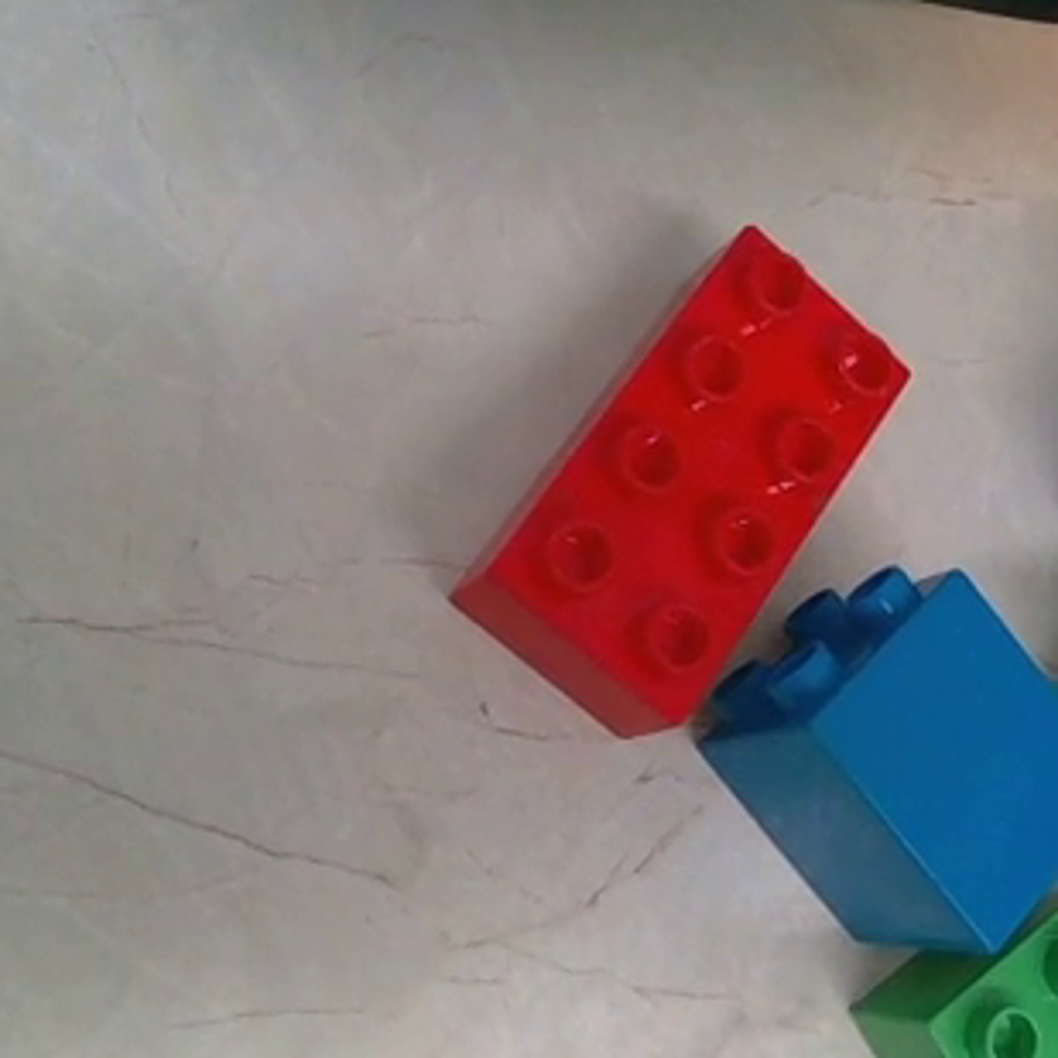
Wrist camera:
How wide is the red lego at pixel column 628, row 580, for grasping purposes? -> about 3.1 centimeters
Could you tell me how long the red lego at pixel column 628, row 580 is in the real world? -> about 6.6 centimeters
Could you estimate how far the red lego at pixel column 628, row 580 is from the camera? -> about 16.9 centimeters
